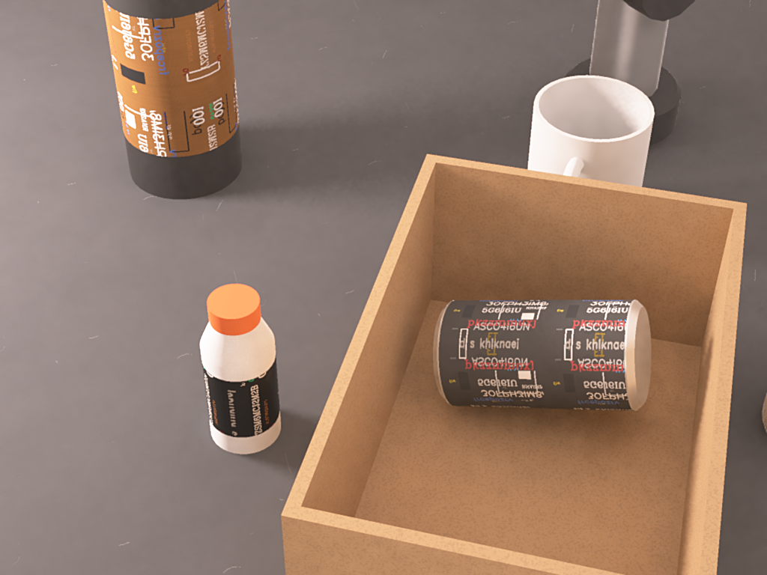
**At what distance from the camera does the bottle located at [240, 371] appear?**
about 745 mm

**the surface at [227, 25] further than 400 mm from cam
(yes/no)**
yes

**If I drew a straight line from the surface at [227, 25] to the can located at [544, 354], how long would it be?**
about 349 mm

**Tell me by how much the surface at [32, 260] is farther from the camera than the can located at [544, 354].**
about 174 mm

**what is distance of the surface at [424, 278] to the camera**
about 852 mm

